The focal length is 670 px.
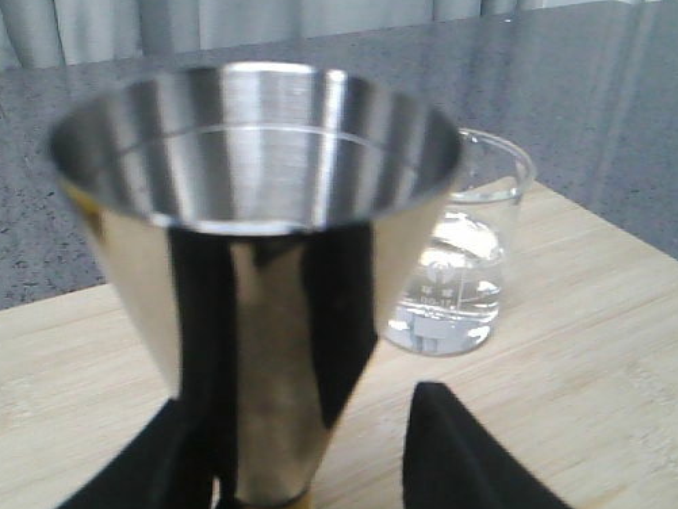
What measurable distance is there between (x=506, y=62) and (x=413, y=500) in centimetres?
50.6

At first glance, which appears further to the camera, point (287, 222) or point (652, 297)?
point (652, 297)

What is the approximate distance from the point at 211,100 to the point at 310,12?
552 mm

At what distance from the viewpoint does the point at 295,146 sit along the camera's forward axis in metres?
0.097

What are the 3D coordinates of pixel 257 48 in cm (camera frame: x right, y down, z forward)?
(-6.9, -17.6, 56.5)

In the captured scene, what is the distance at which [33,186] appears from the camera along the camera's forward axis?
338 mm

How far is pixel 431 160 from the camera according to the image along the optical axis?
85mm

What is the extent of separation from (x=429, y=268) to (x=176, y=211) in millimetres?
135

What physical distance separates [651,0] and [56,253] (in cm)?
76.4

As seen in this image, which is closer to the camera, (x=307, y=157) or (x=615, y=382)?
(x=307, y=157)

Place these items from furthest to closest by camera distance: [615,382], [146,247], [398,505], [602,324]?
1. [602,324]
2. [615,382]
3. [398,505]
4. [146,247]

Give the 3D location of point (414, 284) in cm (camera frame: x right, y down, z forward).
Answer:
(2.5, 1.0, 22.1)

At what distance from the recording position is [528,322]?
0.237 metres

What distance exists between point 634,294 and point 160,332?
8.85 inches

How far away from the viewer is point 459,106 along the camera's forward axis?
468mm

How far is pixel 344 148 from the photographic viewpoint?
0.096 meters

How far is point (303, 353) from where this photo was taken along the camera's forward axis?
69 mm

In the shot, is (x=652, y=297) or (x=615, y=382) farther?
(x=652, y=297)

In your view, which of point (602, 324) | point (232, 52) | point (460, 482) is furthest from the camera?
point (232, 52)

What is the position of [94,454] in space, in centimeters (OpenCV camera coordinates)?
(-6.6, 5.4, 18.0)

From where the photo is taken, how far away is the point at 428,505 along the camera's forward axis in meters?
0.100

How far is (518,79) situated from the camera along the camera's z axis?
1.716ft

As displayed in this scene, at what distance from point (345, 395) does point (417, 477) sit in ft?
0.110
